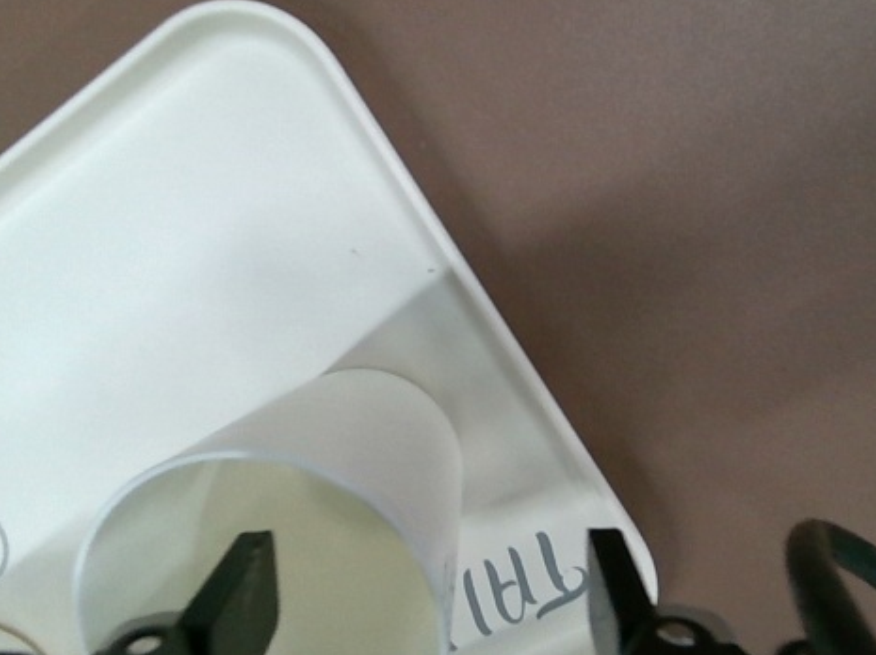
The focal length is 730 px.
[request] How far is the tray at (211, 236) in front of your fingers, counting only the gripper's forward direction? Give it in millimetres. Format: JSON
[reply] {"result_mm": 57}
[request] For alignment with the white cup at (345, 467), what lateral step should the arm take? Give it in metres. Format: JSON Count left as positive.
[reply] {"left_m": 0.014}
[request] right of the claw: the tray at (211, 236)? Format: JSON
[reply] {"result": false}
